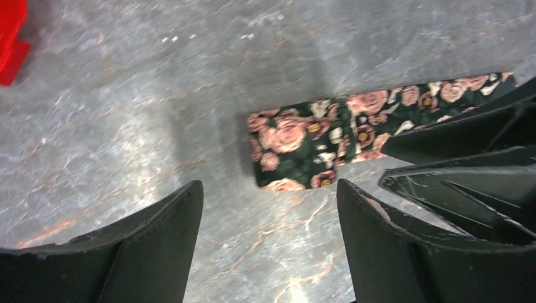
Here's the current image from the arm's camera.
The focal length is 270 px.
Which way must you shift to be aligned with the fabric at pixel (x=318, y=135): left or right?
right
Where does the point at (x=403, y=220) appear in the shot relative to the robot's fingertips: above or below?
below
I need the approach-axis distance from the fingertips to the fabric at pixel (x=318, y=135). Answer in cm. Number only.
6.0
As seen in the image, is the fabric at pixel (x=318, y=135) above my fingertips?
yes
